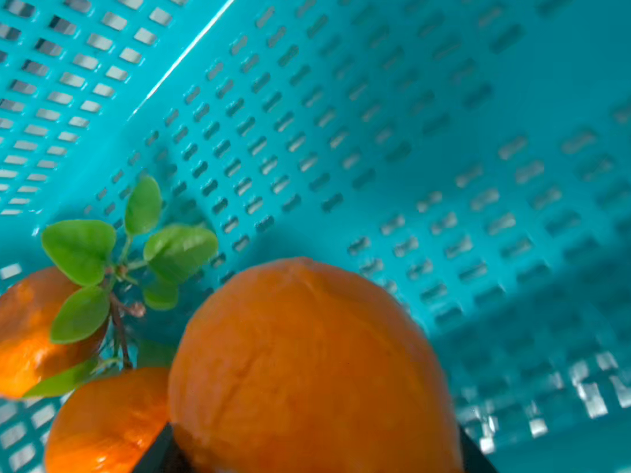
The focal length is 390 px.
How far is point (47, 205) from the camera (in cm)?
23.4
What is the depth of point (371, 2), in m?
0.15
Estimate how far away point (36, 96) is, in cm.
17.5
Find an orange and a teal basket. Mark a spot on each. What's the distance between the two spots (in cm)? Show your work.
Orange: at (312, 401), depth ≈ 6.3 cm
Teal basket: at (477, 72), depth ≈ 13.7 cm
Offset in the image plane ≈ 9.4 cm
Depth offset = 13.7 - 6.3 = 7.4 cm
Straight-line distance = √(offset in the image plane² + depth offset²) = √(9.4² + 7.4²) = 12.0 cm
